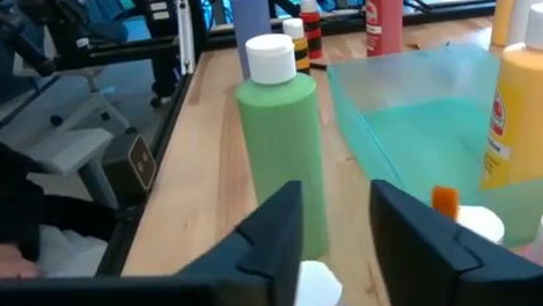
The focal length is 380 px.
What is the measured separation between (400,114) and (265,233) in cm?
41.1

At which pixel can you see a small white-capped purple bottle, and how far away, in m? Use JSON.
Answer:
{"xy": [313, 300], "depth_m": 0.146}

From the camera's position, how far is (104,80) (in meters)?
3.024

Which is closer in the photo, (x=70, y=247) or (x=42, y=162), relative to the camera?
(x=70, y=247)

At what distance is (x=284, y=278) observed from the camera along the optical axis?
0.231ft

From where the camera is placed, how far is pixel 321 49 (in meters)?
0.639

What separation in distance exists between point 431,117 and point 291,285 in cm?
40.0

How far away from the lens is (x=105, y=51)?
0.762 m

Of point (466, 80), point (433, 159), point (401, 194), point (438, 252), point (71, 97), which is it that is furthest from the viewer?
point (71, 97)

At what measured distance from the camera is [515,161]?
233 mm

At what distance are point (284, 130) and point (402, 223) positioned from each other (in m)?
0.147

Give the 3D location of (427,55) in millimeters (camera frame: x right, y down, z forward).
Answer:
(190, -118, 434)

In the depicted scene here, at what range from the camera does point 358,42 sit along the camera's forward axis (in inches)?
26.81

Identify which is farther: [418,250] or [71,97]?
[71,97]

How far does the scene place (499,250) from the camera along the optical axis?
0.063 m

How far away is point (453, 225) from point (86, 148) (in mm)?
617

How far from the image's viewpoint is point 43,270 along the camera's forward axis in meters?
0.499

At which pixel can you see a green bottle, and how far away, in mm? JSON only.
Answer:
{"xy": [278, 144], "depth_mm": 227}

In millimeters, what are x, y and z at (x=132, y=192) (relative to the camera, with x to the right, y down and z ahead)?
(-127, 36, 365)
